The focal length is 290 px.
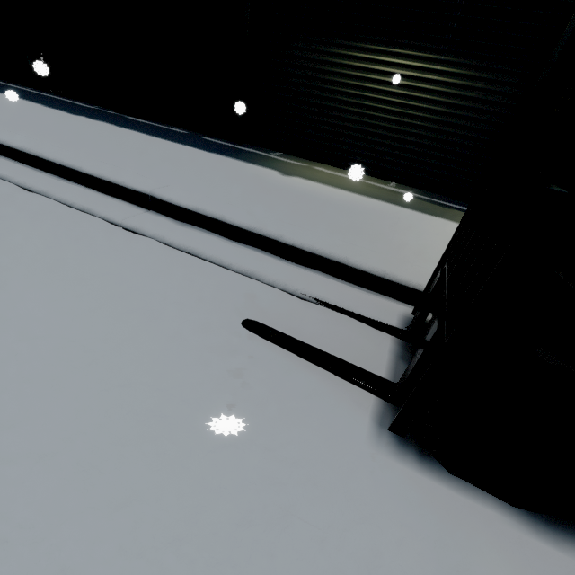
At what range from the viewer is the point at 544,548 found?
1.21 meters

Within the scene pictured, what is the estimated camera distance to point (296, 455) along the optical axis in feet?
4.47

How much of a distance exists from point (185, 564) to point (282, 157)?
6.27 m

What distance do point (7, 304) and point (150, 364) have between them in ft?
3.45

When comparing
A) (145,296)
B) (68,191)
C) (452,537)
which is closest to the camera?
(452,537)

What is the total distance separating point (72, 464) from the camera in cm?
117

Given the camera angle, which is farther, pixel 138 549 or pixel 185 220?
pixel 185 220

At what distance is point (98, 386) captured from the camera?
4.83 feet

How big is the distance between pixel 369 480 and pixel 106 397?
1326 mm

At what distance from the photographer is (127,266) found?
237 centimetres

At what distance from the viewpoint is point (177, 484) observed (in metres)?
1.18

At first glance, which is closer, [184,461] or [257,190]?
[184,461]

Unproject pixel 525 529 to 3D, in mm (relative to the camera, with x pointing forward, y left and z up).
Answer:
(1261, -1042, -1062)

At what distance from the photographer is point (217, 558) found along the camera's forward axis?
3.34 ft

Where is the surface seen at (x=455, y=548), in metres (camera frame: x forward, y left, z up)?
(1.17, -0.68, -1.06)

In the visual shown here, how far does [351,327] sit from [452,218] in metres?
3.20

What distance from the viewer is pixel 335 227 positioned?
319 centimetres

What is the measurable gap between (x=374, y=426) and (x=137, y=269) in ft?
6.84

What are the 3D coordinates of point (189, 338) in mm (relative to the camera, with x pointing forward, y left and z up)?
(1840, 630, -325)

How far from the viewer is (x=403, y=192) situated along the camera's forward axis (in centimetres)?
528

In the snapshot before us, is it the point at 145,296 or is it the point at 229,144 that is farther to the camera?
the point at 229,144

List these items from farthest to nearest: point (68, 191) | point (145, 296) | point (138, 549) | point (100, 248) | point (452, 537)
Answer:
point (68, 191)
point (100, 248)
point (145, 296)
point (452, 537)
point (138, 549)

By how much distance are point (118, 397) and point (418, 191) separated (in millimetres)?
5839
